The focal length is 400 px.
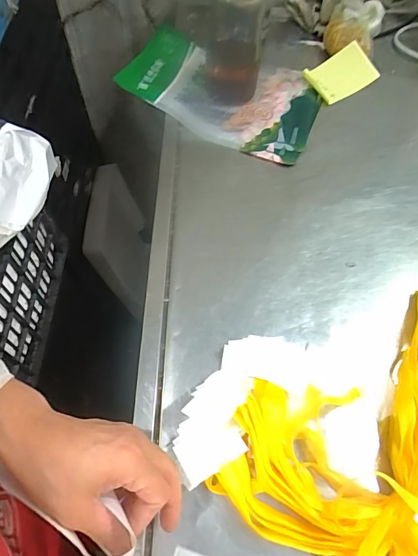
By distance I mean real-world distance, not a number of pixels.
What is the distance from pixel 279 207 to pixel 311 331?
0.177 m

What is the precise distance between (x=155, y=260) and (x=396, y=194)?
0.347 meters

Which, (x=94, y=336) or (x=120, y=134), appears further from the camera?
(x=120, y=134)

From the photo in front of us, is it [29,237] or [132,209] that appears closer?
[29,237]

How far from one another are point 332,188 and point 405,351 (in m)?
0.241

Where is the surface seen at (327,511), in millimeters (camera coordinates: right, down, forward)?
(101, 200, 338)

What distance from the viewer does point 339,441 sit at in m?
0.393

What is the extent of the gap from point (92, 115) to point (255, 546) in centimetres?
99.4

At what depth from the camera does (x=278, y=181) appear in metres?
0.554

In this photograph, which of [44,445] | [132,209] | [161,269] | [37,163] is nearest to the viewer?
[44,445]

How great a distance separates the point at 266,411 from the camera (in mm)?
381

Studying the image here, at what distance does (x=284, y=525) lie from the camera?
343mm

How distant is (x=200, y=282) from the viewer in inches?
18.62

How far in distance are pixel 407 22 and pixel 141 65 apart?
0.525m

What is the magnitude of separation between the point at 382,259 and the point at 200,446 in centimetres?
31.7

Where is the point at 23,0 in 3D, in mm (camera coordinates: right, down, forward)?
(-325, -488, 695)

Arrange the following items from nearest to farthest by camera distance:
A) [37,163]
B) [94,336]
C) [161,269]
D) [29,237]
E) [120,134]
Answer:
[161,269]
[37,163]
[29,237]
[94,336]
[120,134]

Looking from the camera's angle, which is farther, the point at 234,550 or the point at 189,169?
the point at 189,169

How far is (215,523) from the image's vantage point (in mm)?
352

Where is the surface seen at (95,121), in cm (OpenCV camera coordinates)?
(-29.6, -40.8, 103.2)

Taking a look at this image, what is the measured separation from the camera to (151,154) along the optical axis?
3.627 feet

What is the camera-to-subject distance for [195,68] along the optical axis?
0.680 m

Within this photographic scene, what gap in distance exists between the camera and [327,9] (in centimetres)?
72.1
